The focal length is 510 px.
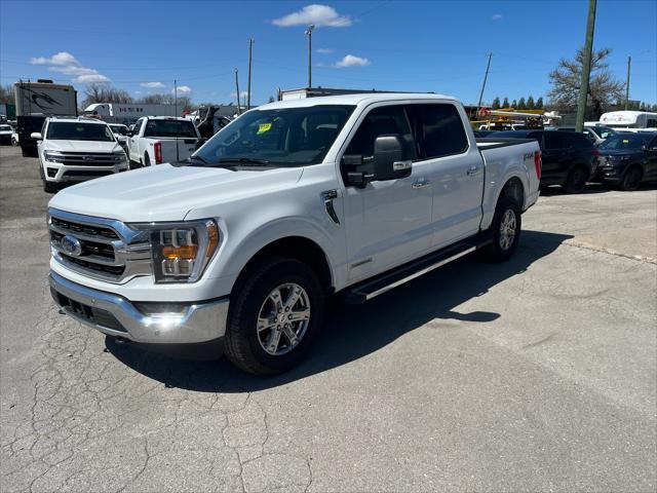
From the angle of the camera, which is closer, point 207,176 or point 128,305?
point 128,305

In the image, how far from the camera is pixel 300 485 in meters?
2.65

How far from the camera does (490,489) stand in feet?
8.61

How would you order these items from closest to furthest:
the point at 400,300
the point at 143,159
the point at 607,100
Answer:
the point at 400,300 → the point at 143,159 → the point at 607,100

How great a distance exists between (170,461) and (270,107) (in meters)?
3.33

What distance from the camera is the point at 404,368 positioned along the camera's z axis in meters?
3.87

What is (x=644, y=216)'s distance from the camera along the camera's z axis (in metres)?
10.2

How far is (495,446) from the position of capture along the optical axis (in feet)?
9.73

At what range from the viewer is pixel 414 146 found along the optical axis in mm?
4852

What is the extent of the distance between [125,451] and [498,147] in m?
5.23

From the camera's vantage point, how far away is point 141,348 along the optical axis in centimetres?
331

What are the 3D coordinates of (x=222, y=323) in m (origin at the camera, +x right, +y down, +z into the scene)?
(-0.68, 0.49, 3.28)

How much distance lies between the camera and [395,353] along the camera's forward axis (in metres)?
4.11

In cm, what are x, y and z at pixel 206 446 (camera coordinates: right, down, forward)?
(-70, 116, 297)

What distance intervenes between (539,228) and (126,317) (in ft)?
24.9

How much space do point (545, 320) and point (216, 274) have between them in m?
3.23

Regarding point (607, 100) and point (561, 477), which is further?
point (607, 100)

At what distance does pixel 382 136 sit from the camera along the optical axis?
4.12 metres

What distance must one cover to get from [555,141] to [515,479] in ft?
41.2

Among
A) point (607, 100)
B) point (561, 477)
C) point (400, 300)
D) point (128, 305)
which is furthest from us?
point (607, 100)

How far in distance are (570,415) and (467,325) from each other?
1.48m

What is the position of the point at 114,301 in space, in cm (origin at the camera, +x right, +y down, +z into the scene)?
(-135, 35, 324)

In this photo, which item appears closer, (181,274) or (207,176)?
(181,274)
